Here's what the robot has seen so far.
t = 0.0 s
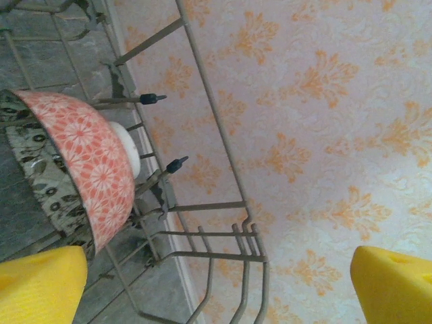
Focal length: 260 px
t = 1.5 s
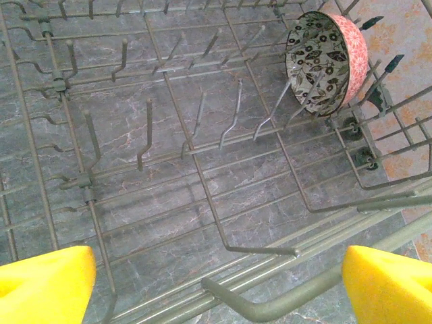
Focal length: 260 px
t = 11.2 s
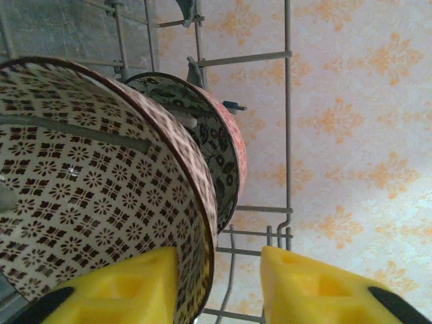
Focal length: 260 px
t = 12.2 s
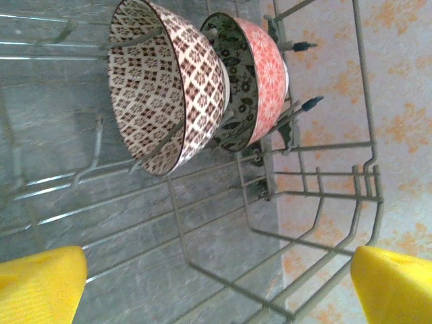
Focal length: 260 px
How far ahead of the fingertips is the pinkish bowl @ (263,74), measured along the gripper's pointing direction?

approx. 12.3 cm

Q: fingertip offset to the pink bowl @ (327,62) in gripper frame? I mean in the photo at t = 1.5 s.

right 14.0 cm, then up 3.8 cm, then forward 29.4 cm

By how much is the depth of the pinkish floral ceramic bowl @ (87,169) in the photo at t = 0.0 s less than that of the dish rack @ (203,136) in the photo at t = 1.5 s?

19.4 cm

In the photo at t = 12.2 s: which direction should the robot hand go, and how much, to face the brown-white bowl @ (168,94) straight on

left 4.4 cm, then up 2.2 cm

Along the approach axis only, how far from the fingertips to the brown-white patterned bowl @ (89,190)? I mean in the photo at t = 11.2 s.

approx. 5.7 cm

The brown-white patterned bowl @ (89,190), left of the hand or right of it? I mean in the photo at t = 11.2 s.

left

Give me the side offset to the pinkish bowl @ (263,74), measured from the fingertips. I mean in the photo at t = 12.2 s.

right 3.0 cm

